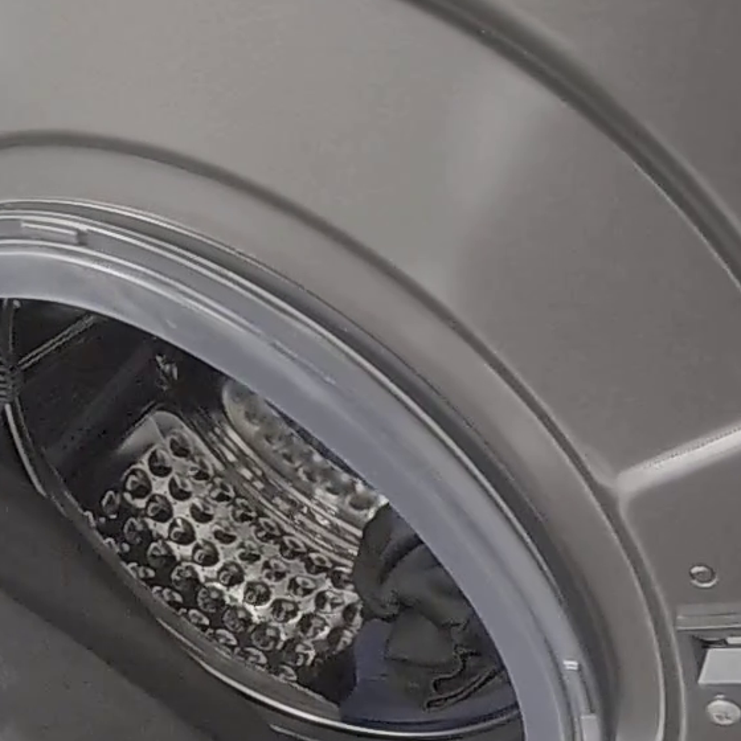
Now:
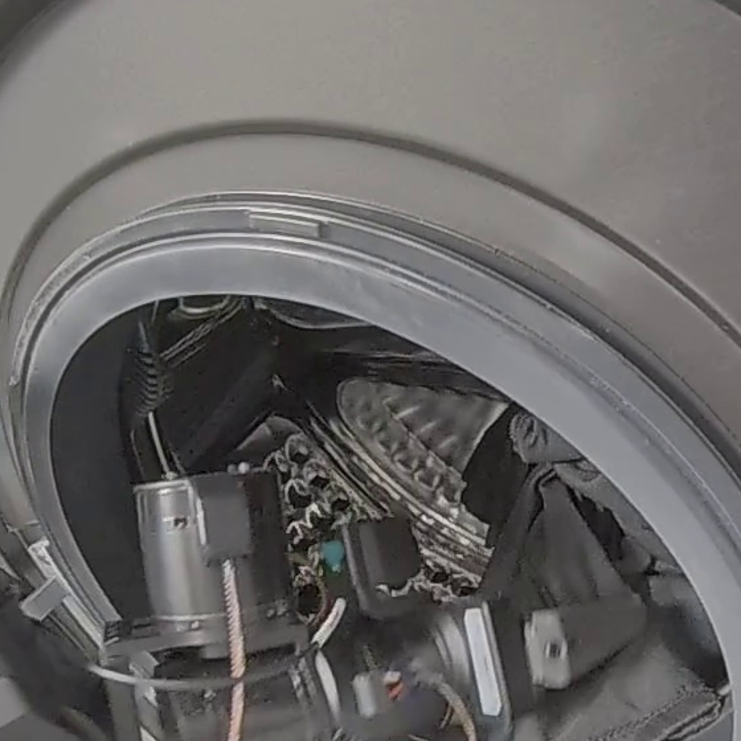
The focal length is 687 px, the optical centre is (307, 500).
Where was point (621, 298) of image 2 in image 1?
[352, 296]
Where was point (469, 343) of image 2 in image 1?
[215, 342]
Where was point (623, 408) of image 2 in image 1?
[363, 404]
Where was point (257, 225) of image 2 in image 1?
[29, 232]
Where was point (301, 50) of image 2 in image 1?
[58, 66]
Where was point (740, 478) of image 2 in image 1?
[486, 472]
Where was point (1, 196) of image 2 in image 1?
out of view
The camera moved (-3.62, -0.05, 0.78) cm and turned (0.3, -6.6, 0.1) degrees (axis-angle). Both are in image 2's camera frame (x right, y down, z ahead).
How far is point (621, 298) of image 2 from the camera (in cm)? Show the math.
In image 1: (352, 296)
Lens distortion: too large to triangulate
Estimated depth ~ 12.2 cm
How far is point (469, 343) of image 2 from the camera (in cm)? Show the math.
In image 1: (215, 342)
Lens distortion: small
With the camera's turn undone = (215, 342) rotated by (-0.3, 6.6, -0.1) degrees = (294, 347)
Shift in x = 294 - 469 = -175 px
Pixels from centre = 294 - 307 = -13 px
Depth = (focal length * move right - pixels from centre * move ahead) / shift = (687 * (-3.62) - (-13) * 0.78) / (-175) = (-2486.94 - (-10.14)) / (-175) = -2476.8 / (-175) = 14.2 cm
